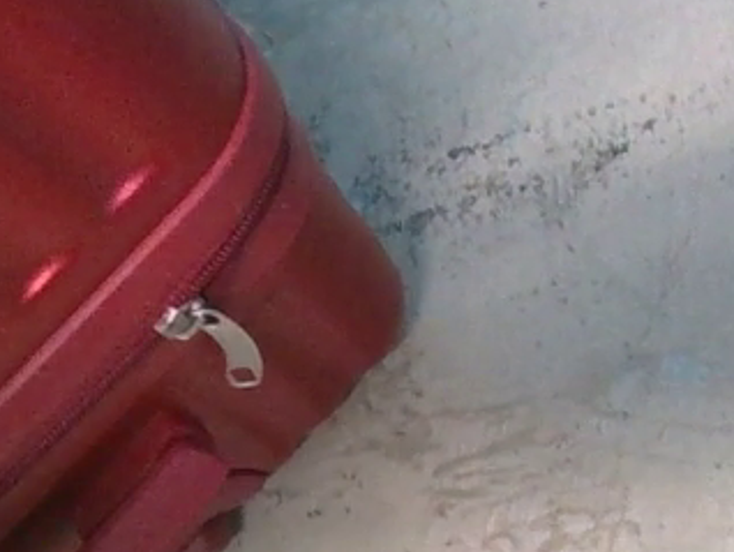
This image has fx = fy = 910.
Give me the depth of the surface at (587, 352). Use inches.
13 inches
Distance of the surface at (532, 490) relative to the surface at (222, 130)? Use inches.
6 inches
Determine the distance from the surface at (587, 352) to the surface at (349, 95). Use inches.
7 inches
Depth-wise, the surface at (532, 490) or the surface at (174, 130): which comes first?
The surface at (174, 130)
